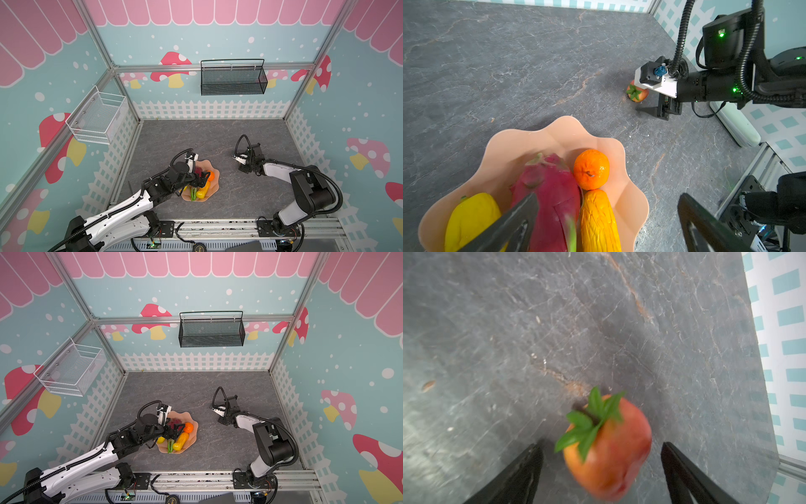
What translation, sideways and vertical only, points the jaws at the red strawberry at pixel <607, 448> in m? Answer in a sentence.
To point right at the red strawberry at pixel <607, 448>, I need to shift 0.004 metres to the right and 0.021 metres up.
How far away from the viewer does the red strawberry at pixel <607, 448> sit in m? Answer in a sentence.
The estimated depth of the red strawberry at pixel <607, 448> from the camera is 0.074 metres.
